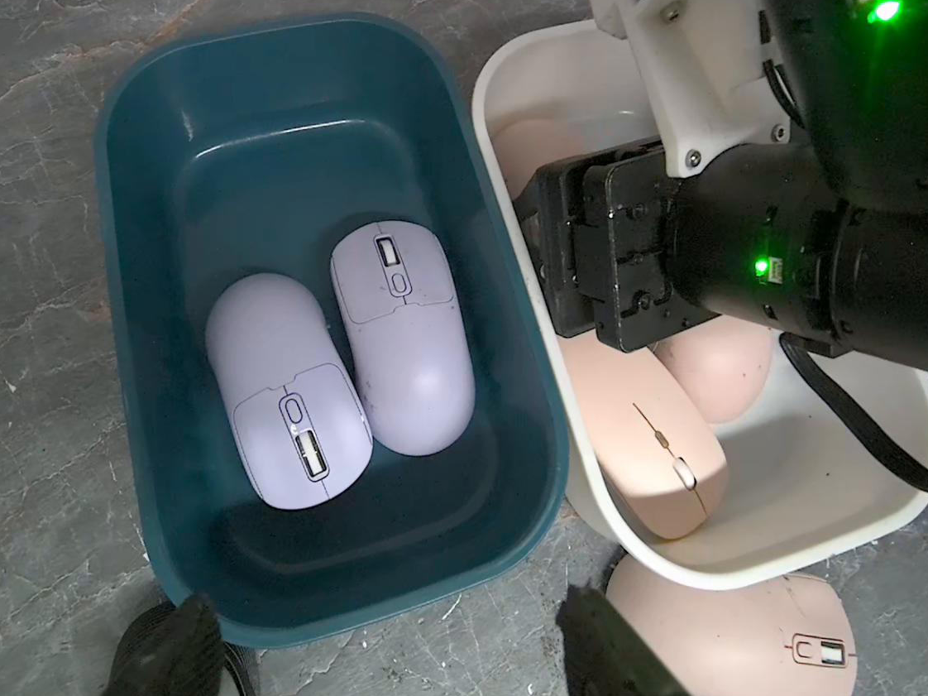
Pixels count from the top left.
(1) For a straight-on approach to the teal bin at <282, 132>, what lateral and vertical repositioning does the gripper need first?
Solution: 6.3 centimeters to the left / 3.4 centimeters up
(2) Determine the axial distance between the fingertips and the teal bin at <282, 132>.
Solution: 26.4 centimeters
